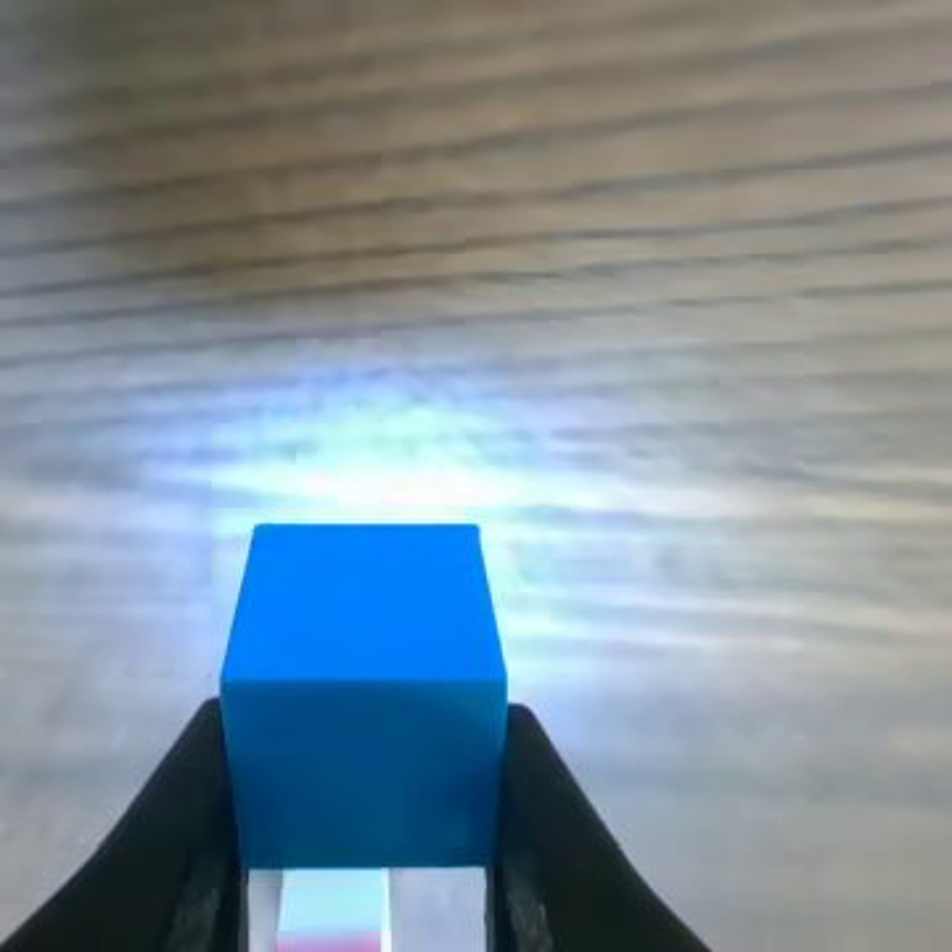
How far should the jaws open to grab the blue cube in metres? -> Around 0.025m across.
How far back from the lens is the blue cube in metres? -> I'd say 0.077m.
